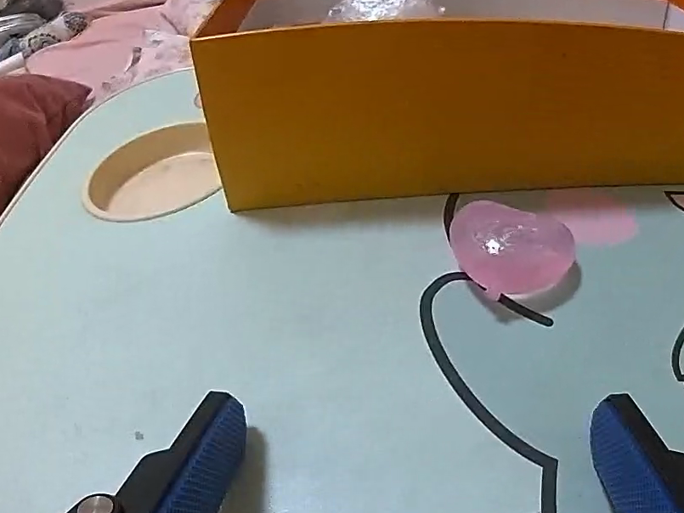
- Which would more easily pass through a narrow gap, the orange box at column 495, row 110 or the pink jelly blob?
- the pink jelly blob
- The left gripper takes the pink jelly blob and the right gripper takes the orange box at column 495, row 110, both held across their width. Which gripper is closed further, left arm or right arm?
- left arm
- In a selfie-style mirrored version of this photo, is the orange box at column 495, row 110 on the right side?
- no
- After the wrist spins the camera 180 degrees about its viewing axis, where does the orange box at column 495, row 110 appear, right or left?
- left
